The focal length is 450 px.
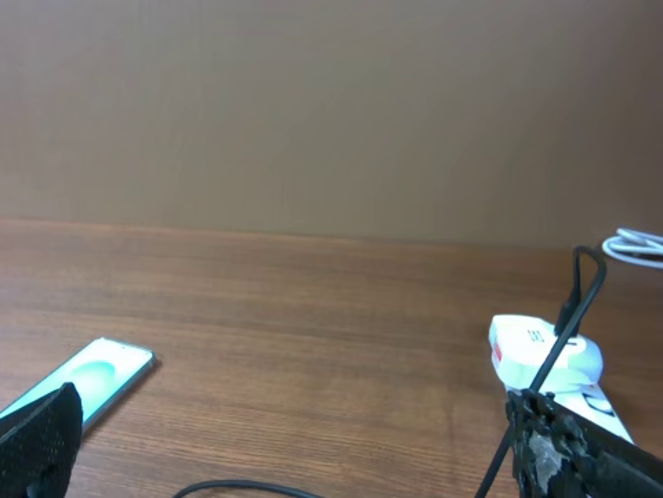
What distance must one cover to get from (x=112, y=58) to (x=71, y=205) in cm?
23.4

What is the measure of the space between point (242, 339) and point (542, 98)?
0.44 metres

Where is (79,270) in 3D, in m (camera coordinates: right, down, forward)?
(-0.309, 0.026, 0.526)

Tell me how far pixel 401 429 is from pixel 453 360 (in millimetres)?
99

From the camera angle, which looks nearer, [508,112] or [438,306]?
[438,306]

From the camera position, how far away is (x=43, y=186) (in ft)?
2.12

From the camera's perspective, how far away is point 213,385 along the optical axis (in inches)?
14.26

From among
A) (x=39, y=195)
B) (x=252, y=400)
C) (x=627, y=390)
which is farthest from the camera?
(x=39, y=195)

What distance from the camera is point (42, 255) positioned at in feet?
1.84

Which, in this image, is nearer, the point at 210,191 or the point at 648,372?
the point at 648,372

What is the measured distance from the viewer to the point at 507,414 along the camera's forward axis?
33.1cm

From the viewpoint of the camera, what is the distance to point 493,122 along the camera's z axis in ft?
1.84

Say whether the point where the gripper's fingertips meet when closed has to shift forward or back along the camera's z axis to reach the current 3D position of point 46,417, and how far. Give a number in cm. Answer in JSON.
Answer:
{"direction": "back", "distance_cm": 1.7}

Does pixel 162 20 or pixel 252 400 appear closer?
pixel 252 400

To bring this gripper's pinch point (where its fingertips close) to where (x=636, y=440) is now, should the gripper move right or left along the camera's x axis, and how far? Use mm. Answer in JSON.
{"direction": "right", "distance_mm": 224}

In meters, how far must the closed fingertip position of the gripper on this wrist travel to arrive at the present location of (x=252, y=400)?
0.27

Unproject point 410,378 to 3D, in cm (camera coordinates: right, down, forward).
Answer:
(6.6, 10.8, 38.1)

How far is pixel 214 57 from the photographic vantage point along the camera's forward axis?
0.55m

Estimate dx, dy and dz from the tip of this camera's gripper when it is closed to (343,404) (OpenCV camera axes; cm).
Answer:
(1.6, 8.7, 25.6)

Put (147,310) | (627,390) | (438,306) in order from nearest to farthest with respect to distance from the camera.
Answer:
(627,390)
(147,310)
(438,306)

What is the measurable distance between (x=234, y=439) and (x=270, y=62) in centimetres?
43.4

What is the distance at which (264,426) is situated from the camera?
1.071 feet

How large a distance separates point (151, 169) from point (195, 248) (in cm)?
13.7

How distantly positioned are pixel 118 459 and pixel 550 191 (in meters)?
0.56

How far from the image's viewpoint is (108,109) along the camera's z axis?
588 millimetres

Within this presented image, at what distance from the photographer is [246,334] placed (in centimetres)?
42.7

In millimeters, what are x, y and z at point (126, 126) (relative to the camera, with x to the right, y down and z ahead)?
(-283, -169, 597)
